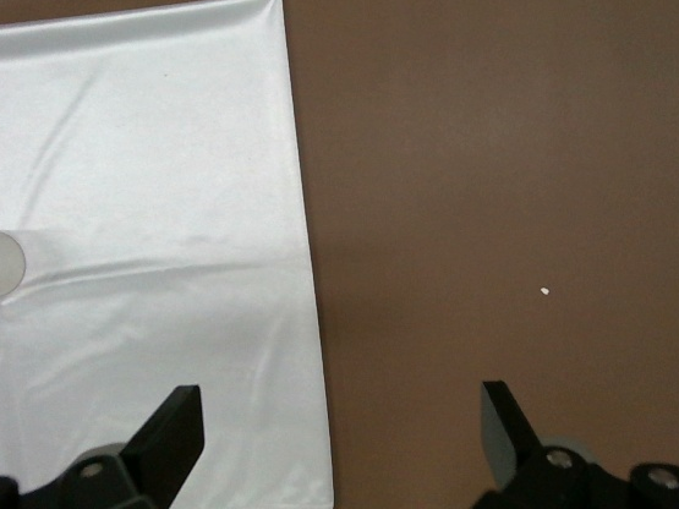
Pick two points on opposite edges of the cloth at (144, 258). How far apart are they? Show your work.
True span ~ 38.0 cm
Endpoints: (28, 266), (308, 248)
Span in pixels = sqrt((308 - 28)**2 + (266 - 248)**2) = 281 px
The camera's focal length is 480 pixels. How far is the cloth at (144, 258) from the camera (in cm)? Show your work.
Distance = focal length * true span / span in pixels = 480 * 38.0 / 281 = 64.9 cm
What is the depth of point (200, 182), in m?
0.610
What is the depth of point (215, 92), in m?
0.600
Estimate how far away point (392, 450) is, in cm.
62.7
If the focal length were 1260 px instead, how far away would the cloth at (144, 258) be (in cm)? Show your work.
Distance = focal length * true span / span in pixels = 1260 * 38.0 / 281 = 170.4 cm
